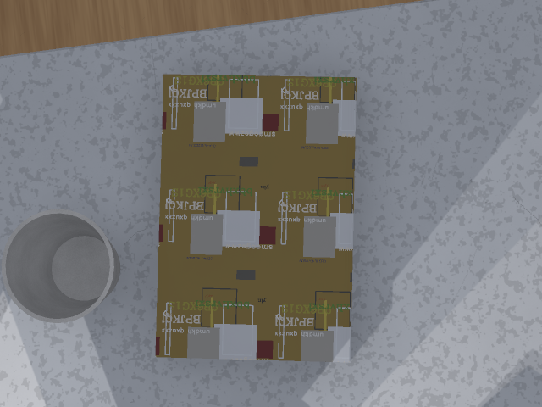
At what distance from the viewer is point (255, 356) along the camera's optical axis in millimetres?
1081

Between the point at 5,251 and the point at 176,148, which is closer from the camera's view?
the point at 5,251

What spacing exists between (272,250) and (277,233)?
0.53 inches

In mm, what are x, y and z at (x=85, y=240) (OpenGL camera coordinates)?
(-144, -29, -1116)

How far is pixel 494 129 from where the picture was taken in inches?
43.65

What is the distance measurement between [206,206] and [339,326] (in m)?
0.136

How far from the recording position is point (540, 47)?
111.1cm

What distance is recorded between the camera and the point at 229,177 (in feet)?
3.579

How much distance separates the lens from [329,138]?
1.089 metres

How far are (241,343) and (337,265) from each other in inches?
3.67

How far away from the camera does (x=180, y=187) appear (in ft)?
3.583

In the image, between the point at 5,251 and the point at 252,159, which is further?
the point at 252,159

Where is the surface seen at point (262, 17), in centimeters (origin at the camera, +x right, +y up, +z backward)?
(-1.0, 22.8, -175.4)

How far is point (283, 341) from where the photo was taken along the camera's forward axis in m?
1.081

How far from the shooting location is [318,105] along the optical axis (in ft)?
3.578

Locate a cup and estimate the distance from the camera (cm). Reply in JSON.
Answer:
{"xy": [59, 266], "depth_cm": 111.6}

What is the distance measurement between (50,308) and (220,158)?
17.1 cm
